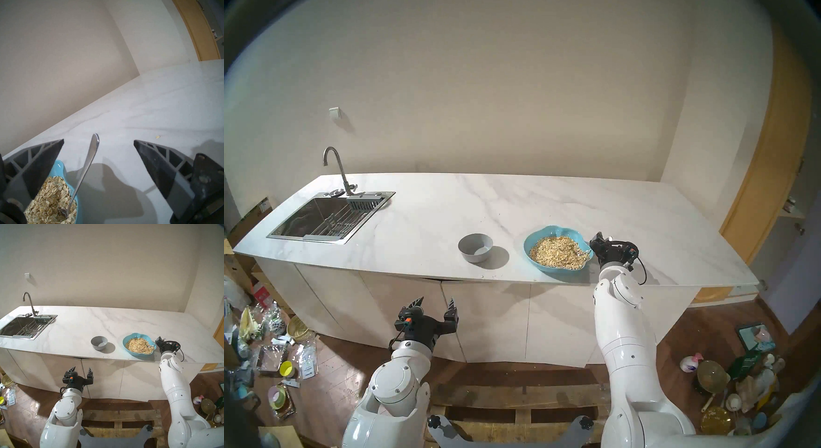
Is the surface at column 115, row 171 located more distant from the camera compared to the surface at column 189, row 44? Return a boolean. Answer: false
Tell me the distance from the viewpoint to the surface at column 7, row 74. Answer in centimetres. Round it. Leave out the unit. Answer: 69
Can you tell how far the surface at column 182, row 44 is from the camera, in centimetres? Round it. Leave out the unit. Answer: 63
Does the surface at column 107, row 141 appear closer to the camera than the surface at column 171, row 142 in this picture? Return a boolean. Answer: false
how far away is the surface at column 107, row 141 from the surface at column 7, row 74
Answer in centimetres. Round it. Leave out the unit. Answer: 99
